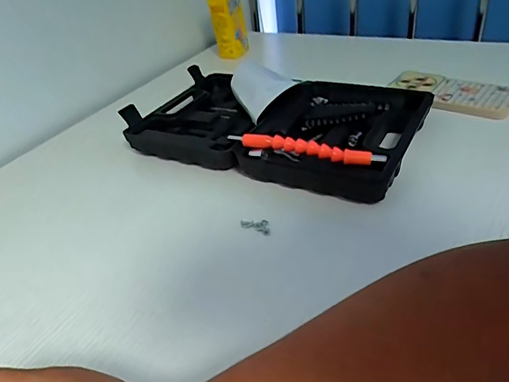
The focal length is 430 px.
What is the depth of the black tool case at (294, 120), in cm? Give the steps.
Opposite edges: (117, 112), (408, 146)
Actual size ≈ 36.8 cm
Size in the image = sqrt((408 - 117)^2 + (146 - 112)^2) = 293 px
Depth = focal length * actual size / size in the image = 430 * 36.8 / 293 = 54.0 cm
